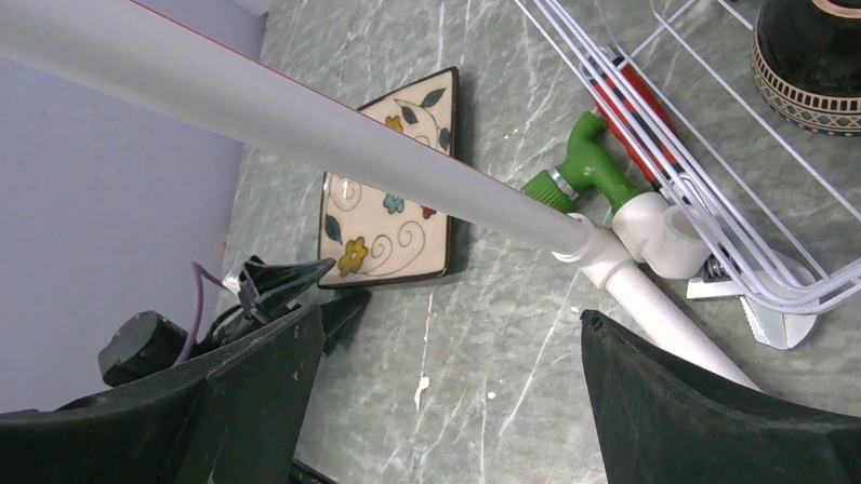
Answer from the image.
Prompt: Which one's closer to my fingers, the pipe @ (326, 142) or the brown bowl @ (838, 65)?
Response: pipe

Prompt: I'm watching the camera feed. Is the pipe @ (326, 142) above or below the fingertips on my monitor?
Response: Above.

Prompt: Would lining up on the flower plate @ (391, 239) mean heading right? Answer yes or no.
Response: No.

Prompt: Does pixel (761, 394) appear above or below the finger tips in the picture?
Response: Below.

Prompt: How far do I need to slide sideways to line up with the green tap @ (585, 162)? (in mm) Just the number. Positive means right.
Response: +91

